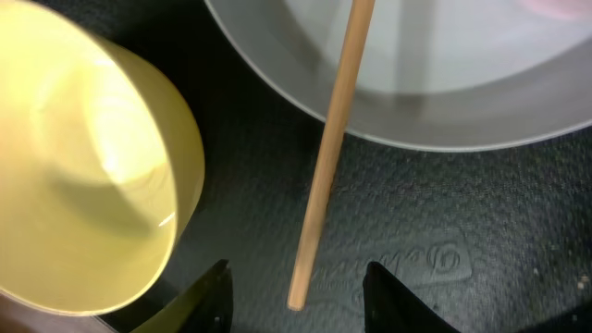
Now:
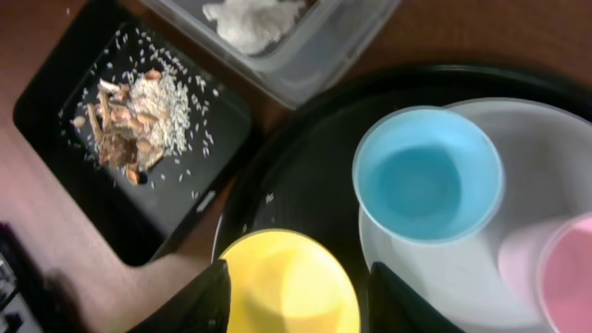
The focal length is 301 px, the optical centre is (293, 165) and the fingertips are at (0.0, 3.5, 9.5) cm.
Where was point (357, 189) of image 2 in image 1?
out of view
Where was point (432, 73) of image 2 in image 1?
out of view
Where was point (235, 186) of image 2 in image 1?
out of view
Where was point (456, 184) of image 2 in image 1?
out of view
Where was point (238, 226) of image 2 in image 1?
out of view
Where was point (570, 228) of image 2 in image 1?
out of view
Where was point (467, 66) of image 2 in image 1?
out of view
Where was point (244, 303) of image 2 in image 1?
[51, 181]
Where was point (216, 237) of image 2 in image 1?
out of view
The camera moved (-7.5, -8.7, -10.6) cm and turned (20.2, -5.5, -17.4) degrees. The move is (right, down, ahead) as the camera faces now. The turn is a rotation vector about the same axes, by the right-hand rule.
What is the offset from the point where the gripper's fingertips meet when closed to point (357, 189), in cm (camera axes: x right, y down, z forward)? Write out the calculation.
Match in image 1: out of view, so can't triangulate
Depth by eye ≈ 19.2 cm
Right of the camera = (x − centre x) × depth / focal length = (357 − 293) × 19.2 / 301 = 4.1 cm
Down from the camera = (y − centre y) × depth / focal length = (189 − 165) × 19.2 / 301 = 1.5 cm
Offset = (right, down, depth) − fingertips = (4.1, 1.5, 19.2) − (0.0, 3.5, 9.5) = (4.1, -2.0, 9.7) cm
Is that point where the fingertips would close? no
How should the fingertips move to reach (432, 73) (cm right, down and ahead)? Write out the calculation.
Match in image 1: out of view, so can't triangulate
Depth by eye ≈ 24.9 cm
Right of the camera = (x − centre x) × depth / focal length = (432 − 293) × 24.9 / 301 = 11.5 cm
Down from the camera = (y − centre y) × depth / focal length = (73 − 165) × 24.9 / 301 = -7.6 cm
Offset = (right, down, depth) − fingertips = (11.5, -7.6, 24.9) − (0.0, 3.5, 9.5) = (11.5, -11.1, 15.4) cm
Is that point where the fingertips would close? no
